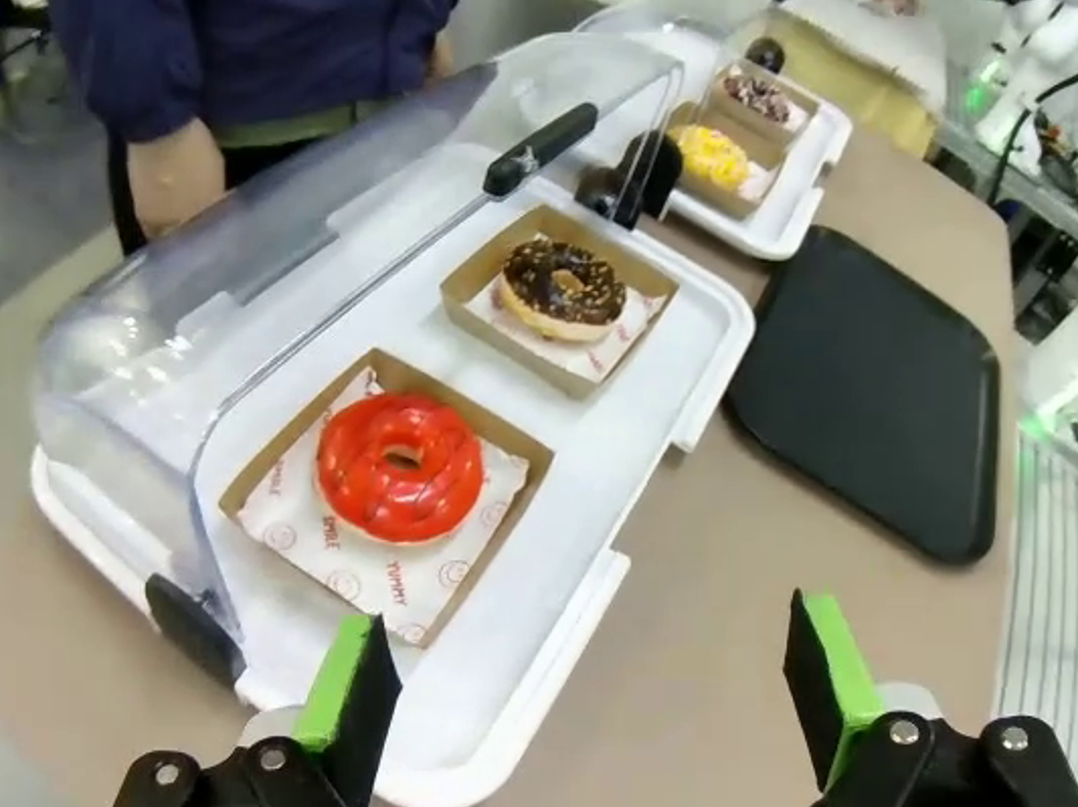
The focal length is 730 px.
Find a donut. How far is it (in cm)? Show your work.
Pixel: (401, 474)
Opposite edges: (316, 469), (482, 469)
Apparent size = 482 − 316 = 166 px
Actual size ≈ 9.1 cm
Distance = focal length × actual size / apparent size = 730 × 9.1 / 166 = 40.0 cm
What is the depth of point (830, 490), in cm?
51.0
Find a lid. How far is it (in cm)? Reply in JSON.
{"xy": [185, 328], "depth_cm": 24.1}
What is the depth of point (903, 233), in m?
0.81
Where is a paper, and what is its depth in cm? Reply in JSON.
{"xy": [405, 585], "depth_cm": 37.9}
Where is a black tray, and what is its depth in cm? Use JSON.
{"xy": [864, 383], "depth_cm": 59.7}
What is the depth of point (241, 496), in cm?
37.0
